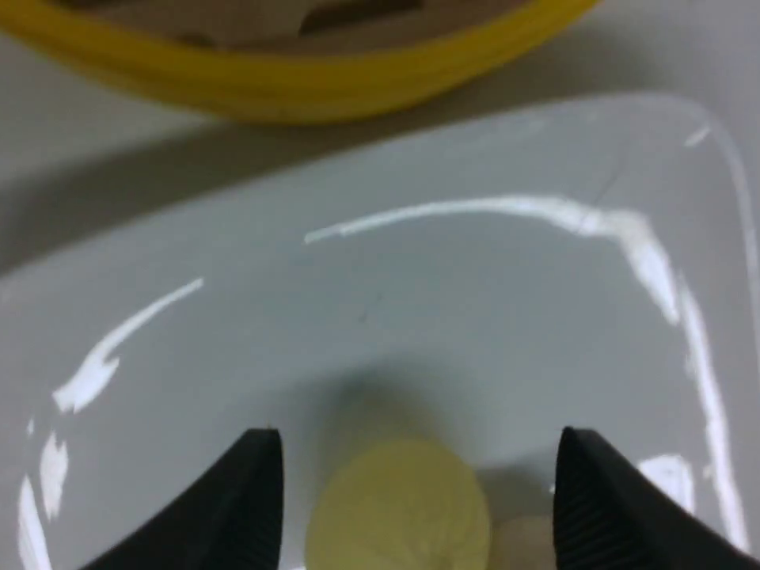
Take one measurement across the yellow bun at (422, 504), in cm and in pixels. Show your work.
Actual span: about 5.0 cm
Opposite edges: (317, 504), (488, 504)
Span in the image = 488 - 317 = 171 px
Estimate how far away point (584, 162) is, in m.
0.20
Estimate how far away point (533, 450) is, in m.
0.23
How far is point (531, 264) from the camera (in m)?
0.21
